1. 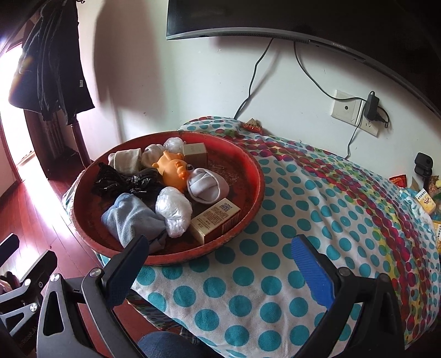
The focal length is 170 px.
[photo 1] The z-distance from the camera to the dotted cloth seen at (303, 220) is 243 mm.
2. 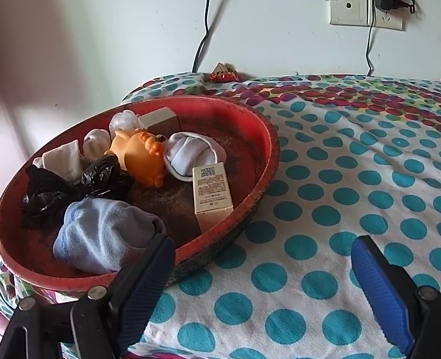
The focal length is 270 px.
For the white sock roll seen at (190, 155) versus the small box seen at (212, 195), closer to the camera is the small box.
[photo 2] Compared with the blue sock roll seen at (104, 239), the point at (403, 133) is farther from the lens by 133 mm.
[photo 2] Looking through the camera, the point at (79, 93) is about 656 mm away.
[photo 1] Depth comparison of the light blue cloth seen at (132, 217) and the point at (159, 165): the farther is the point at (159, 165).
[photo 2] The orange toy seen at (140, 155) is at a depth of 261 mm.
